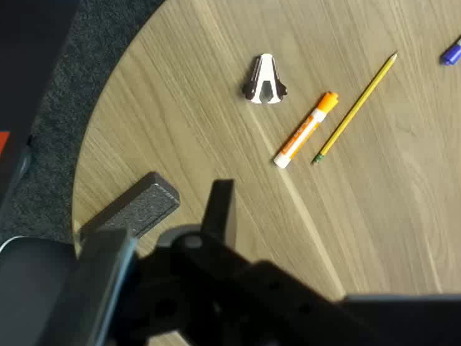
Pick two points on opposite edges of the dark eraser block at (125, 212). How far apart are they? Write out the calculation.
Actual span ≈ 5.8 cm
Edges: (115, 199), (143, 235)
Apparent span = √((143 - 115)² + (235 - 199)²) = 46 px
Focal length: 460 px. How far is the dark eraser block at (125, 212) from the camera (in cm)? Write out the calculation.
Depth = focal length × actual span / apparent span = 460 × 5.8 / 46 = 58.0 cm
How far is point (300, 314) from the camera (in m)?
0.083
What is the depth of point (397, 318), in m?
0.091
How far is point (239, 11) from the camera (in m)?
0.505
